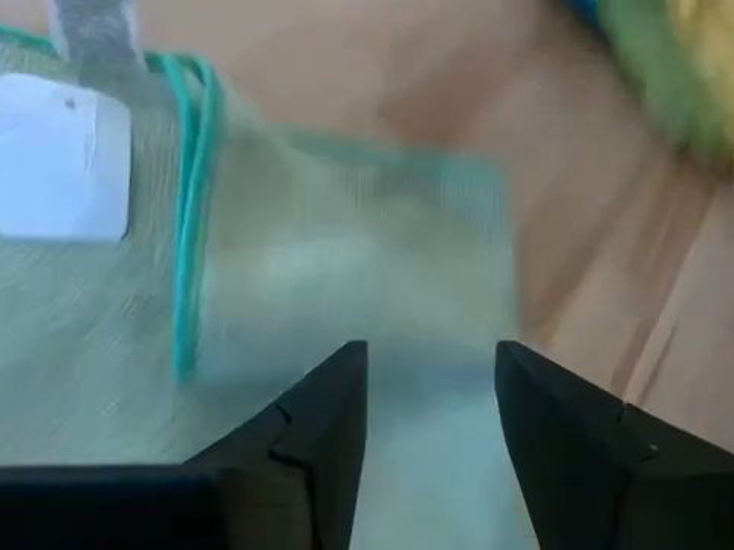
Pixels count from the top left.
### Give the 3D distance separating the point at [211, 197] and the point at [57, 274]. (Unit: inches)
Around 2.1 inches.

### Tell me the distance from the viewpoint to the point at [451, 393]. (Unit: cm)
About 19.0 centimetres.

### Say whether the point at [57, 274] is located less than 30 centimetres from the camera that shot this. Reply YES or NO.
YES

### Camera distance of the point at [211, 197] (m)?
That's 0.179 metres.

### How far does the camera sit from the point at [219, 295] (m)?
It's roughly 0.171 metres from the lens.

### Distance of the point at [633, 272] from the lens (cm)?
Estimated at 24.1 centimetres.

